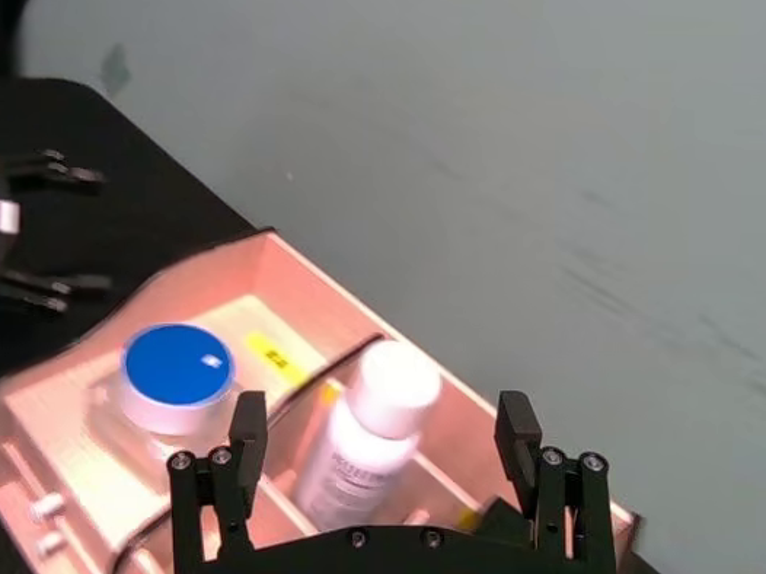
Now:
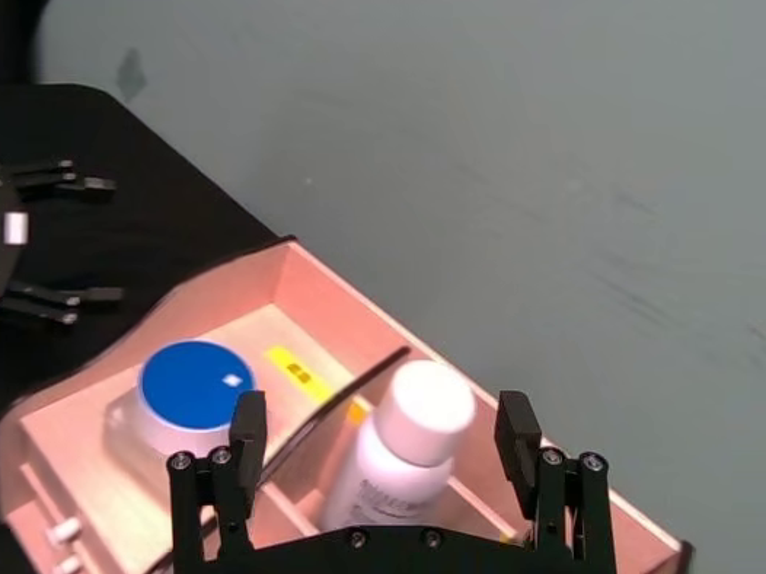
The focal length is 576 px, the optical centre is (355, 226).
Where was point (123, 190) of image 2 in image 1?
[108, 181]
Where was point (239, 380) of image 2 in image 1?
[218, 362]
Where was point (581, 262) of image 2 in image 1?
[549, 257]
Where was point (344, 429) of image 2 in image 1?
[317, 409]
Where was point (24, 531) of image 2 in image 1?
[5, 508]
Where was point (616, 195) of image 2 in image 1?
[582, 193]
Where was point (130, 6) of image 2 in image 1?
[115, 1]
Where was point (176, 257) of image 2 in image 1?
[158, 249]
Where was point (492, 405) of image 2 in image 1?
[457, 385]
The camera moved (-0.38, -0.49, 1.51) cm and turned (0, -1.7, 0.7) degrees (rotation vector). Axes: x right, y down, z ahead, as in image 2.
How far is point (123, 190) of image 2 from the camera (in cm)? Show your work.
Match in image 1: (108, 181)
Lens distortion: small
With the camera's turn undone = (108, 181) rotated by (0, 1.7, -0.7) degrees = (127, 184)
Shift in y = 184 - 190 = -6 px, too small to triangulate
Depth ≈ 62.1 cm
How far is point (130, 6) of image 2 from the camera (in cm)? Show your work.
Match in image 1: (115, 1)
Lens distortion: small
With the camera's turn undone = (115, 1) rotated by (0, 1.7, -0.7) degrees = (132, 6)
Shift in x = 132 - 130 = 2 px, too small to triangulate
Depth ≈ 73.2 cm
